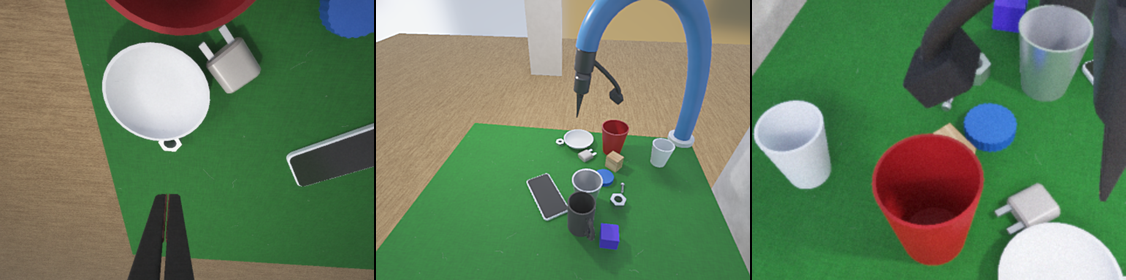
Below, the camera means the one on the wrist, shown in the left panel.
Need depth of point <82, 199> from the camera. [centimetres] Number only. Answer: 178.2
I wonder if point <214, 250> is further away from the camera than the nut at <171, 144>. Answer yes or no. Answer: Yes.
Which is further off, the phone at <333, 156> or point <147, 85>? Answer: phone at <333, 156>
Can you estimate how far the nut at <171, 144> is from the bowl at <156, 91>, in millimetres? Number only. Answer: 76
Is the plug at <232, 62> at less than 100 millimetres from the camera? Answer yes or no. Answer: No.
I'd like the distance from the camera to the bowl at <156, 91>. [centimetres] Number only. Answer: 22.5
